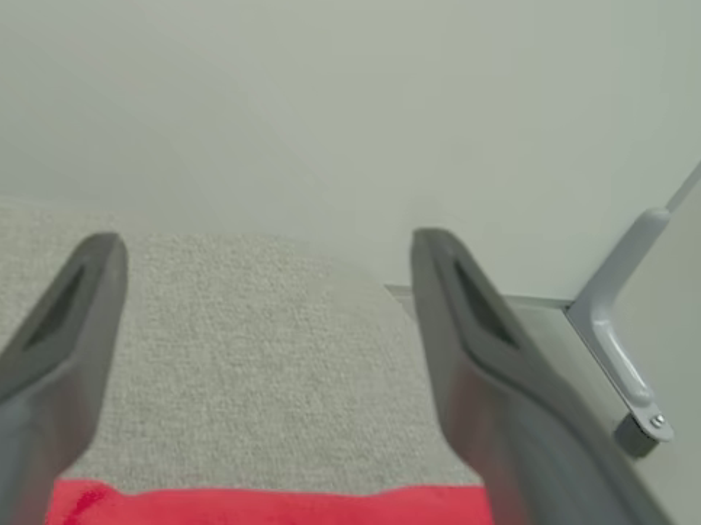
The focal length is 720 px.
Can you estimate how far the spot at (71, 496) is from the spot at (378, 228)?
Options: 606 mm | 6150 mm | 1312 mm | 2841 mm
606 mm
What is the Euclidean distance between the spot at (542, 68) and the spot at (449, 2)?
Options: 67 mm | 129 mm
129 mm
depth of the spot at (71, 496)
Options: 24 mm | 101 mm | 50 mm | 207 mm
207 mm
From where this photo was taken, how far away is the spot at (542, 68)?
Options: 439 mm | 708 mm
708 mm
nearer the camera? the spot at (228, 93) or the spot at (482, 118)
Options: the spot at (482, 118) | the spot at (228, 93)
the spot at (228, 93)
